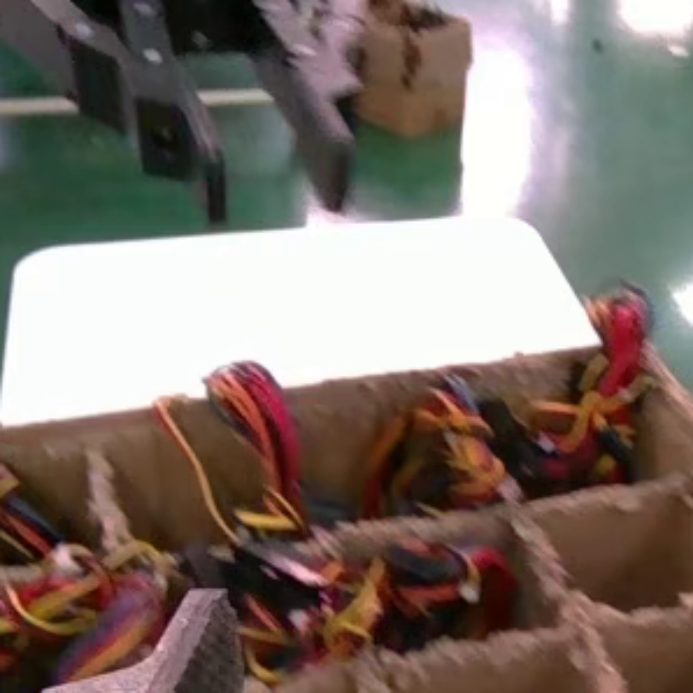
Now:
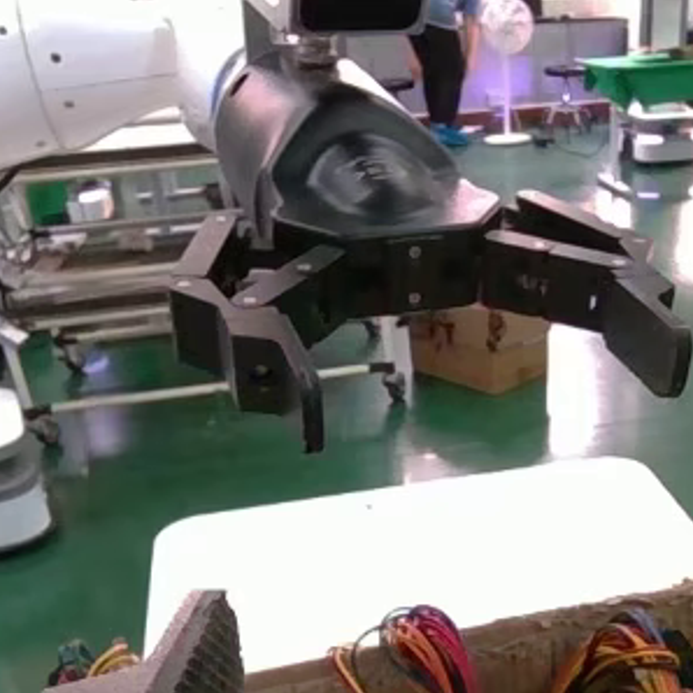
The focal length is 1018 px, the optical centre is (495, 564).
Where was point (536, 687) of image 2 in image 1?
[360, 445]
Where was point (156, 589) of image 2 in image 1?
[15, 323]
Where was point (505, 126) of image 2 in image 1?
out of view
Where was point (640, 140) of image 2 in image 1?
out of view
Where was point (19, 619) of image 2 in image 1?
out of view
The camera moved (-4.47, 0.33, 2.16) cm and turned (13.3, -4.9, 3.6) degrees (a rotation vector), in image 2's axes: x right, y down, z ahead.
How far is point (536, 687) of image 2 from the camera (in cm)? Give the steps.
Match in image 1: (360, 445)
Lens distortion: small
With the camera's turn undone = (360, 445) rotated by (-13.3, 4.9, -3.6) degrees = (448, 688)
Shift in x = 448 - 536 = -88 px
Pixels from centre = 448 - 495 = -47 px
Depth = (focal length * move right - pixels from centre * move ahead) / shift = (1018 * (-4.47) - (-47) * 2.16) / (-88) = (-4550.46 - (-101.52)) / (-88) = -4448.94 / (-88) = 50.6 cm
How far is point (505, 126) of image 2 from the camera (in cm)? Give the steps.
Match in image 1: out of view, so can't triangulate
Depth ~ 639.4 cm
